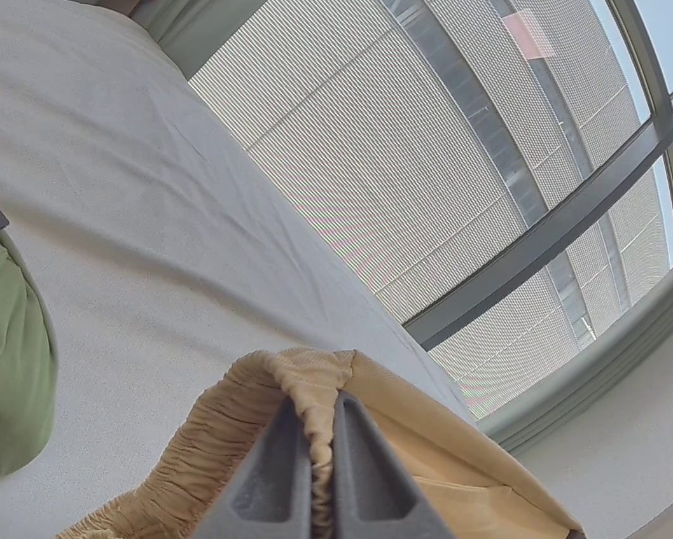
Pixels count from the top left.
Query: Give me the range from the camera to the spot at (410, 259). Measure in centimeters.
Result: I'd say 135.6 centimeters.
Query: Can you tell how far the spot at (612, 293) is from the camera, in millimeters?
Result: Around 1470 millimeters.
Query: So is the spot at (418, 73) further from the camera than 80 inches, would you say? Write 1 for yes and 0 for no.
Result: 0
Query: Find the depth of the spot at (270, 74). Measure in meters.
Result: About 0.958 meters.
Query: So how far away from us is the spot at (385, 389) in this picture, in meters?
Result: It's 0.099 meters away.
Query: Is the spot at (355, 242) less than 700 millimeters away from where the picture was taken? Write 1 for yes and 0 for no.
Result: 0
